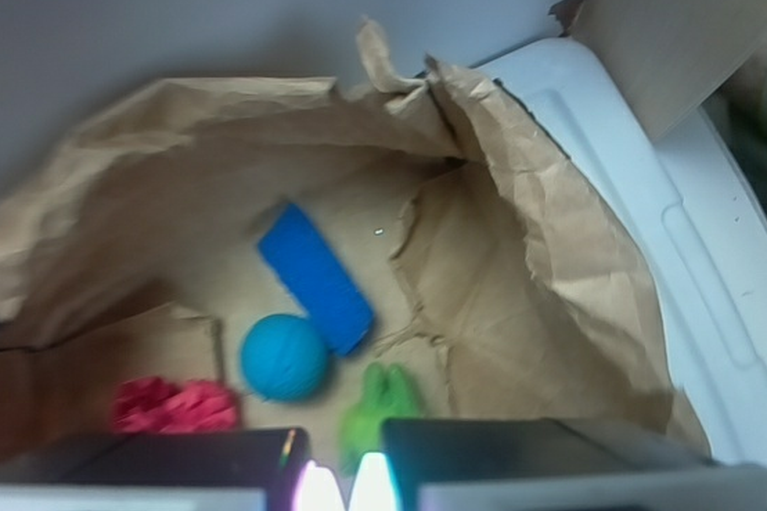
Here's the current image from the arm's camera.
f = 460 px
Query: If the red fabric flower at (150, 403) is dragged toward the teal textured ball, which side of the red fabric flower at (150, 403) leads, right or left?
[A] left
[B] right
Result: [B]
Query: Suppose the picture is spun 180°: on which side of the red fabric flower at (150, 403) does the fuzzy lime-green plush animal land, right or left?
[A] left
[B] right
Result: [A]
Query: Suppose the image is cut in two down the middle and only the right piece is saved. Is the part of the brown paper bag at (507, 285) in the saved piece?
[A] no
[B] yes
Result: [B]
